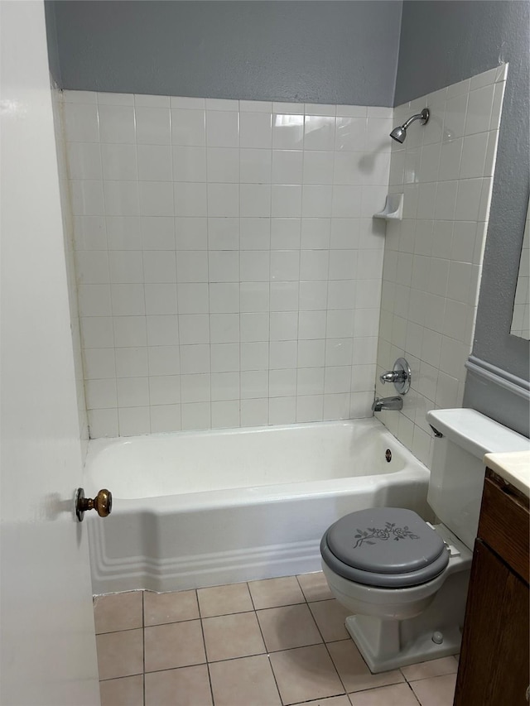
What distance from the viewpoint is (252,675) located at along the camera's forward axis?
5.42ft

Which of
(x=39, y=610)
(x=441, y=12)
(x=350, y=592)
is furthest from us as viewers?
(x=441, y=12)

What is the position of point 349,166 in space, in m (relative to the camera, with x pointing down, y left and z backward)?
(-0.87, -0.39, -2.41)

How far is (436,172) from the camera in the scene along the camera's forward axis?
204 cm

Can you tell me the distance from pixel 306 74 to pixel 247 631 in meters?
2.26

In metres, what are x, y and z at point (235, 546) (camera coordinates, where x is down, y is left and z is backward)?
(0.77, 0.12, -2.06)

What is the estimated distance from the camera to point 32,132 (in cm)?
72

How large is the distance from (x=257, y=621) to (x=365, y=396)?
126cm

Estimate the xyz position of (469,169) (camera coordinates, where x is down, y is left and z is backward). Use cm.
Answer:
(-65, -72, -183)

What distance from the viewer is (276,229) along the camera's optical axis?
2414mm

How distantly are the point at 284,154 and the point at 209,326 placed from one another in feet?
2.81

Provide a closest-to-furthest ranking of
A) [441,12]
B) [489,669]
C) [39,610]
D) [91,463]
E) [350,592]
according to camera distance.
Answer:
[39,610] → [489,669] → [350,592] → [441,12] → [91,463]

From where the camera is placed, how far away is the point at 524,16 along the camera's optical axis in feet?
5.12

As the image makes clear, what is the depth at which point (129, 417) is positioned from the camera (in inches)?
98.7

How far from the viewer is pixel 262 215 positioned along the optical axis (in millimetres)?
2389

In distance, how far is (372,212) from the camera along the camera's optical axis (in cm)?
247

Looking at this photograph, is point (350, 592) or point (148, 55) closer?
point (350, 592)

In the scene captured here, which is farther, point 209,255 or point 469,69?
point 209,255

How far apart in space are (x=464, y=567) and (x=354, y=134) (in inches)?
73.0

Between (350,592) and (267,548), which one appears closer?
(350,592)

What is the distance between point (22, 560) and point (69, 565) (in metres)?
0.29

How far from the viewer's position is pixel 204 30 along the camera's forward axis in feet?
7.07

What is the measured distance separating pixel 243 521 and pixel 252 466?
1.83 feet
